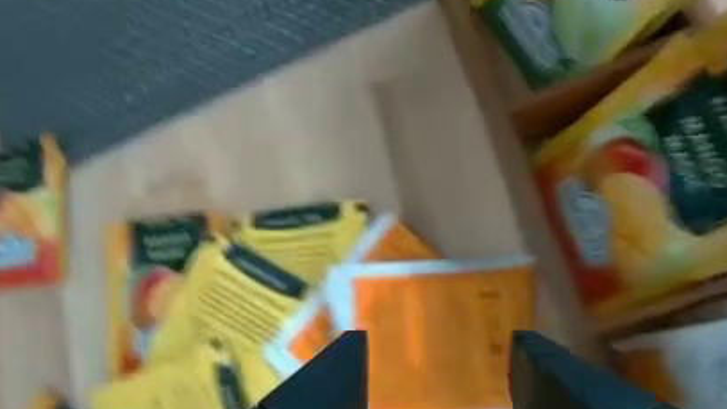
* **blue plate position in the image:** Not in frame
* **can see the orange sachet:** Yes
